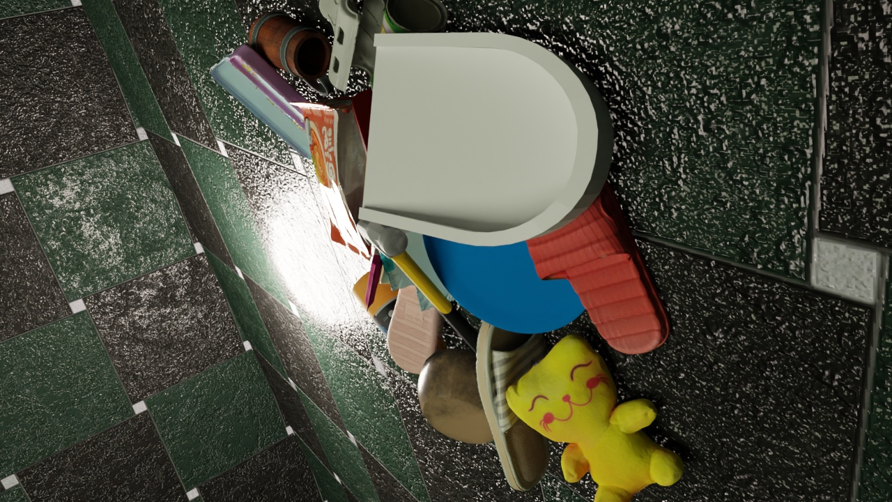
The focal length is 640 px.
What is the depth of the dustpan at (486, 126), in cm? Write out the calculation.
Edge pixels: (369, 139), (612, 139)
Real size across the line of sight ~ 22.8 cm
Size in the image = 612 - 369 = 243 px
Distance = focal length * real size / size in the image = 640 * 22.8 / 243 = 60.0 cm
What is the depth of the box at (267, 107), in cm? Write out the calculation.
Edge pixels: (211, 69), (310, 156)
Real size across the line of sight ~ 21.0 cm
Size in the image = sqrt((310 - 211)**2 + (156 - 69)**2) = 132 px
Distance = focal length * real size / size in the image = 640 * 21.0 / 132 = 101.8 cm
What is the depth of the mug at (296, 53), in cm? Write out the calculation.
Edge pixels: (248, 39), (333, 87)
Real size across the line of sight ~ 14.3 cm
Size in the image = sqrt((333 - 248)**2 + (87 - 39)**2) = 98 px
Distance = focal length * real size / size in the image = 640 * 14.3 / 98 = 93.4 cm
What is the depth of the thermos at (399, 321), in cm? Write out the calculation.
Edge pixels: (362, 275), (420, 372)
Real size across the line of sight ~ 19.5 cm
Size in the image = sqrt((420 - 362)**2 + (372 - 275)**2) = 113 px
Distance = focal length * real size / size in the image = 640 * 19.5 / 113 = 110.4 cm
